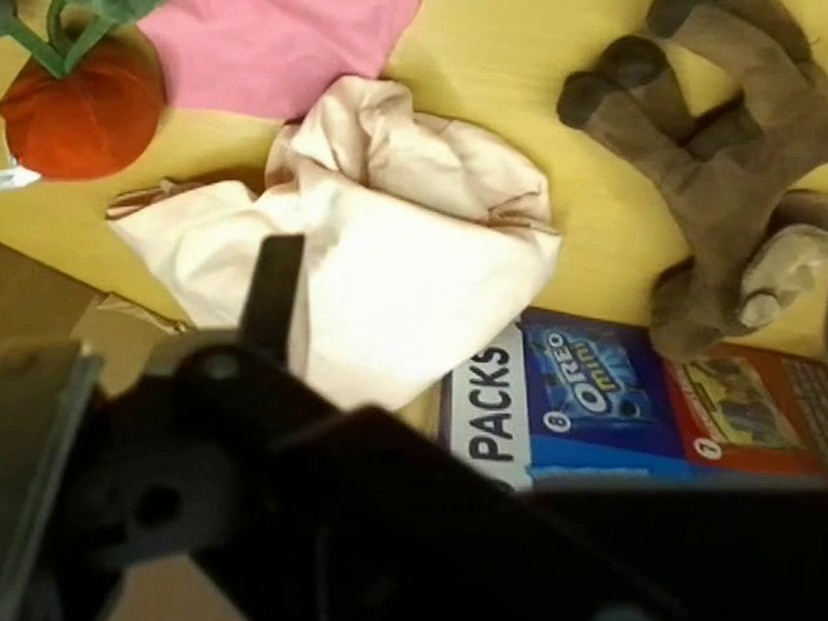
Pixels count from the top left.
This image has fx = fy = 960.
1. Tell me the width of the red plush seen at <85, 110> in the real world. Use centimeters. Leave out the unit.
5.7
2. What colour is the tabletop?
The tabletop is yellow.
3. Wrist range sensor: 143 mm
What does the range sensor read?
143 mm
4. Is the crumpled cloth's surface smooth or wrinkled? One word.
Wrinkled
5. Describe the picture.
A black gripper is over a yellow surface with a crumpled peach cloth, a pink cloth, a red plush with green on top, a brown plush animal and a snack box.
